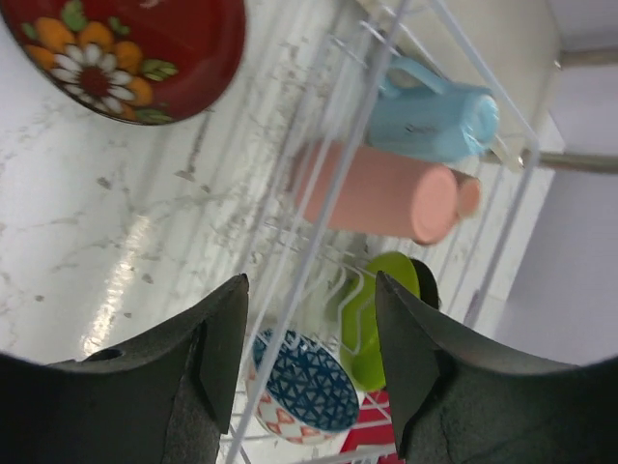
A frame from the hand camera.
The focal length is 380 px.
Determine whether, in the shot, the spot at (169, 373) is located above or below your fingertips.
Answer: Below.
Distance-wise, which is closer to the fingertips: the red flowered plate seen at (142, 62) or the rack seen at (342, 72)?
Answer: The red flowered plate.
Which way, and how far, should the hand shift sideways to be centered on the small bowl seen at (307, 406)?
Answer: 0.5 centimeters left.
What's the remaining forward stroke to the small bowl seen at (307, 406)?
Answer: 2.6 centimeters.
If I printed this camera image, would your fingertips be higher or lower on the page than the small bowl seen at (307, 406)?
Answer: Higher.
